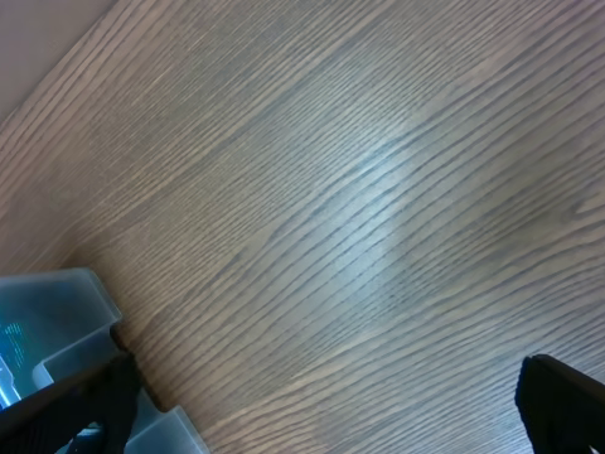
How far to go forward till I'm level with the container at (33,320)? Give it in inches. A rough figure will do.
8 in
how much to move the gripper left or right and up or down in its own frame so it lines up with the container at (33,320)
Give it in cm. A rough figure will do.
left: 24 cm, then down: 14 cm
